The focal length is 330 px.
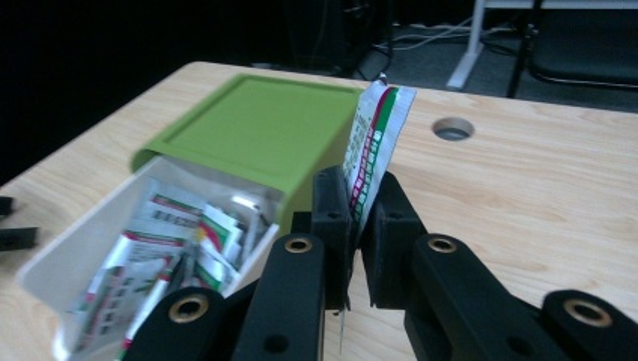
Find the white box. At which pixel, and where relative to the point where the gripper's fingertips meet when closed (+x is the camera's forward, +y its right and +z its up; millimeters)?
(47, 277), offset (100, -186, -57)

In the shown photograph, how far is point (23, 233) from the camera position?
0.352m

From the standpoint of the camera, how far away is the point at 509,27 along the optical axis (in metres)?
1.833

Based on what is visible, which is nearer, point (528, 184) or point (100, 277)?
point (100, 277)

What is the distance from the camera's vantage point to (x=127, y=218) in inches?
9.66

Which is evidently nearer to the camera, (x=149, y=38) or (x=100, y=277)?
(x=100, y=277)

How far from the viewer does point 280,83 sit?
300mm

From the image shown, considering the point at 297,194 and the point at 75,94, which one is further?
the point at 75,94

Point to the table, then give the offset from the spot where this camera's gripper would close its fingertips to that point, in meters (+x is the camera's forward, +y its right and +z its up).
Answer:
[543, 181], offset (0.217, 0.219, 0.005)

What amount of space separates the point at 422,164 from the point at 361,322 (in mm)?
192

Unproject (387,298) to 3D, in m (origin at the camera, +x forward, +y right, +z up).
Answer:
(0.081, 0.017, -0.029)

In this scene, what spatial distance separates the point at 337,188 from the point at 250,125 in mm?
178

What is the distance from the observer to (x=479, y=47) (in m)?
1.760

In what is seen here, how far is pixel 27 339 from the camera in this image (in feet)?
0.962

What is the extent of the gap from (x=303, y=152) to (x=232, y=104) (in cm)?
10.4

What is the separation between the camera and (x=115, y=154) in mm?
487

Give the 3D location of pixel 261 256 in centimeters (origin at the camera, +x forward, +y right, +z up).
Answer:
(18.3, -3.2, -4.3)

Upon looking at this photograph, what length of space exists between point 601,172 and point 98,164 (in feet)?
2.043

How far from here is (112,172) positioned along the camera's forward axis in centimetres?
45.5
